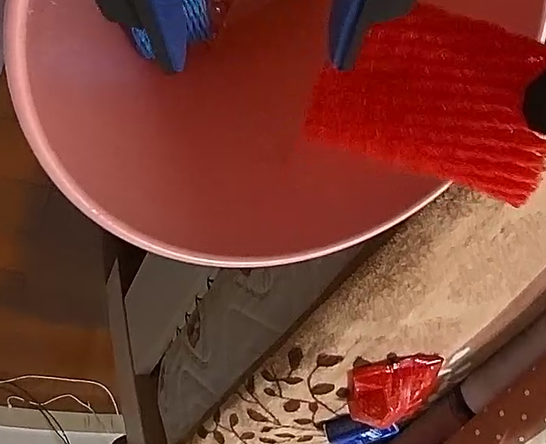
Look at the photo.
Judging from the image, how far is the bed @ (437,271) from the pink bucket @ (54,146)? Approx. 295mm.
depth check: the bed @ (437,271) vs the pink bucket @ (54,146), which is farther The bed.
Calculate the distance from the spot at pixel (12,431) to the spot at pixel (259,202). Approx. 1478mm.
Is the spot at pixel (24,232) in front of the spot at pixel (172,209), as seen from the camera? No.
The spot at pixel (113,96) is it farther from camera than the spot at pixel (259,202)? No.
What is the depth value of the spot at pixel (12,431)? Approx. 1266mm.
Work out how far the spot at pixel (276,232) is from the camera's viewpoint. Approx. 241mm.
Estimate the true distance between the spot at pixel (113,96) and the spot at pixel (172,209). Approx. 61mm.
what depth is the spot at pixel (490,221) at Approx. 329mm.
